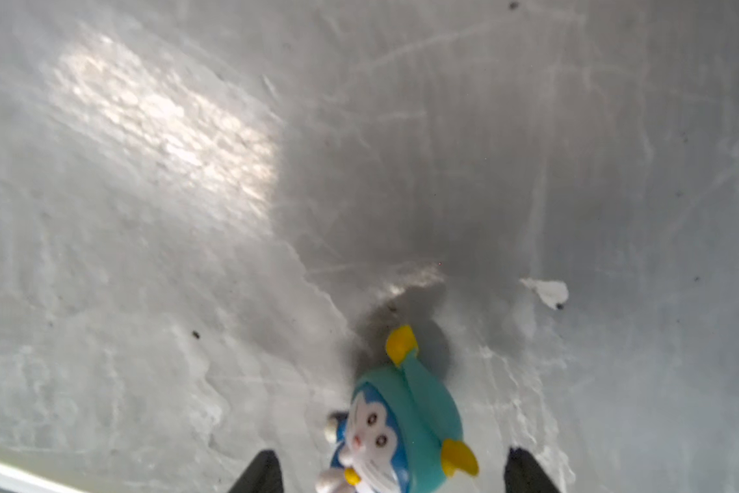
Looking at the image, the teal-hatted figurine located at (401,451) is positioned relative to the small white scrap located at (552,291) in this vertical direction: down.
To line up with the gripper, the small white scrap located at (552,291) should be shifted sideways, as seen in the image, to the left.
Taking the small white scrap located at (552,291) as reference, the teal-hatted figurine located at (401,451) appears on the left side in the photo.
